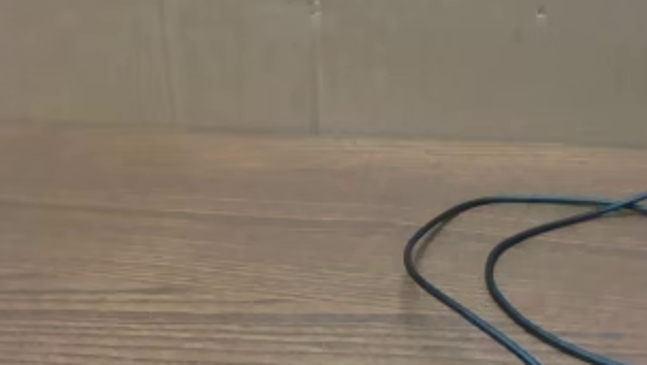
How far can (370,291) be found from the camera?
0.433 meters

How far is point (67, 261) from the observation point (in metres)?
0.482

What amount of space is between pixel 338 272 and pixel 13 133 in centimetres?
42.9

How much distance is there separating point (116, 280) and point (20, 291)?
62 mm

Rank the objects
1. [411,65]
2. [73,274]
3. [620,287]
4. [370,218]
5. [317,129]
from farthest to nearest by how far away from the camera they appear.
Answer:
[317,129] → [411,65] → [370,218] → [73,274] → [620,287]

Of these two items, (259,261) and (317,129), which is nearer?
(259,261)

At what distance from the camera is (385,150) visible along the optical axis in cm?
61.9

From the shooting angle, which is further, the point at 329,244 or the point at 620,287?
the point at 329,244

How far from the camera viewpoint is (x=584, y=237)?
0.475m

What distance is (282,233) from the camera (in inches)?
19.77

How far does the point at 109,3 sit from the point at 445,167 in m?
0.355

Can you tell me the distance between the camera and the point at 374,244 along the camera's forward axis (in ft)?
1.577

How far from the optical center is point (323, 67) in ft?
2.081

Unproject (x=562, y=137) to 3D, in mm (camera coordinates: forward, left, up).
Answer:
(609, -210, 40)

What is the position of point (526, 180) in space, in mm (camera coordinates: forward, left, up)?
(553, -161, 2)

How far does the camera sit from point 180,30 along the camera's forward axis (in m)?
0.654

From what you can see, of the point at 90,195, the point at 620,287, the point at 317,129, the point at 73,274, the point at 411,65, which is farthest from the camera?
the point at 317,129

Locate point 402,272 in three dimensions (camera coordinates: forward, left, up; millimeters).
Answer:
(450, -51, -57)

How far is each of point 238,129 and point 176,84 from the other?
0.075m

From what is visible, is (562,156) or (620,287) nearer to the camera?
(620,287)

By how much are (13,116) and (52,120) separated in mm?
47

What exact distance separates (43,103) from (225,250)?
1.166 ft

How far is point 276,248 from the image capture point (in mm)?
485
